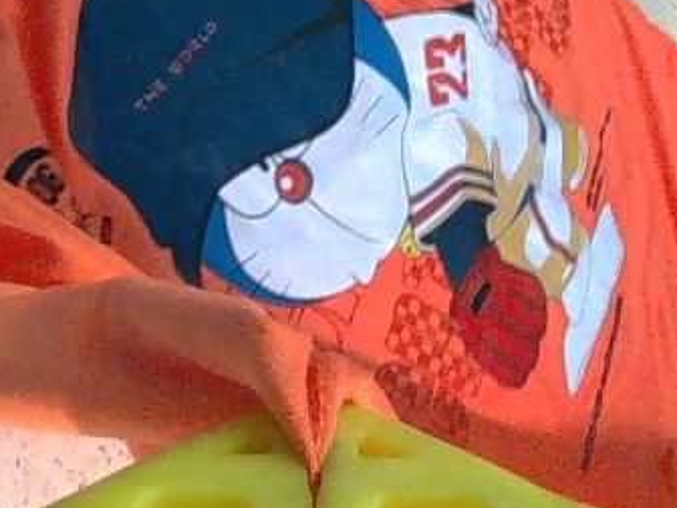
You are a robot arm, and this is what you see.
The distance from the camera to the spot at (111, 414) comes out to 4.7in.
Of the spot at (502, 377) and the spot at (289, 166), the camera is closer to the spot at (289, 166).
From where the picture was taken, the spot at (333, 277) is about 13.8in away.
